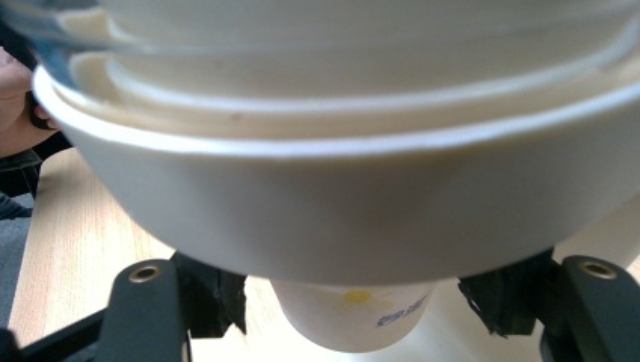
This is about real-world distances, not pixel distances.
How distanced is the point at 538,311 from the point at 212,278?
71 mm

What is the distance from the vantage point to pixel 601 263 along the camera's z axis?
0.066 metres

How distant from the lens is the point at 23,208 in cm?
33.2

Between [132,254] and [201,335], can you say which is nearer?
[201,335]

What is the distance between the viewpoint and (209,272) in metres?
0.070

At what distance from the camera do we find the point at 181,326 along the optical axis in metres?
0.056

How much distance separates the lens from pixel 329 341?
9.3 centimetres

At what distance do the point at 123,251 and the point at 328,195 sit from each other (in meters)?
0.272

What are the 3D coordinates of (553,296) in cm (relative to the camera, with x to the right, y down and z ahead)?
(4.8, 2.4, 6.7)

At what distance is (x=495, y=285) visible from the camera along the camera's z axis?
0.246 feet

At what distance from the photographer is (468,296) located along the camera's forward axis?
0.088 metres

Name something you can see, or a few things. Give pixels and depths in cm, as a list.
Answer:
- paper cup [350, 317]: 8.3 cm

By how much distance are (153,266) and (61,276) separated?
24.5 centimetres

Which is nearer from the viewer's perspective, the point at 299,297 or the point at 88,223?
the point at 299,297

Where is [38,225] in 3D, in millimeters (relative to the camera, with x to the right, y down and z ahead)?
(-253, 39, 293)

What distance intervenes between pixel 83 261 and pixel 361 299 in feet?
0.878

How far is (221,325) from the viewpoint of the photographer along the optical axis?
0.073 m

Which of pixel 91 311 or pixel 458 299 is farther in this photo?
pixel 91 311
